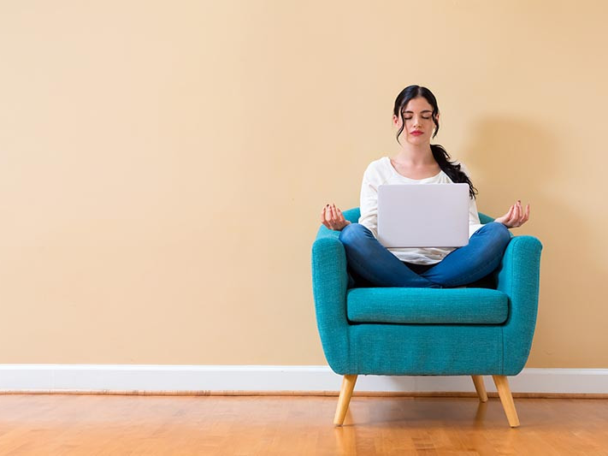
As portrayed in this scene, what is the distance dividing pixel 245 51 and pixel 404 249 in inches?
43.9

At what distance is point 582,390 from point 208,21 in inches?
87.9

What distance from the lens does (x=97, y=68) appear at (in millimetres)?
3283

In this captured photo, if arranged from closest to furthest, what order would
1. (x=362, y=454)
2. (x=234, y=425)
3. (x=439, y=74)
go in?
(x=362, y=454) < (x=234, y=425) < (x=439, y=74)

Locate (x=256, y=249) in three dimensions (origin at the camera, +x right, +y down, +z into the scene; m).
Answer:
(-0.20, 0.09, 3.25)

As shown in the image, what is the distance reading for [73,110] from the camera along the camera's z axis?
3.29 m

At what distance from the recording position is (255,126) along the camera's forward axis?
3.26 m

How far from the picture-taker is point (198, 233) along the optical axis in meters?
3.25

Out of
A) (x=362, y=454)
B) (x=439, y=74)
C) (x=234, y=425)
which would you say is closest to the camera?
(x=362, y=454)

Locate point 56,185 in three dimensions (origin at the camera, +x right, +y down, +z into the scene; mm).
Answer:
(-1072, -186, 3288)

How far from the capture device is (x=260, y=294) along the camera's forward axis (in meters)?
3.24

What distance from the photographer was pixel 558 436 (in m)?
2.38

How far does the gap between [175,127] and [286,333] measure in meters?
1.01

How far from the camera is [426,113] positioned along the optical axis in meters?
3.01

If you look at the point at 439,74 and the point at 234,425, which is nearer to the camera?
the point at 234,425

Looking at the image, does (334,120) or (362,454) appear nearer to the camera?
(362,454)

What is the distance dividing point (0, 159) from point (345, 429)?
6.33 ft

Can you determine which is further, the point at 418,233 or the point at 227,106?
the point at 227,106

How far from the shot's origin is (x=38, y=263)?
3.28m

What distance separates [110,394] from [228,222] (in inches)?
34.4

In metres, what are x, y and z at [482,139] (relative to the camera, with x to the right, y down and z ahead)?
(0.77, -0.38, 3.25)

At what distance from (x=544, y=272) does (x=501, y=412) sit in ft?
2.34

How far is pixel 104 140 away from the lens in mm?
3279
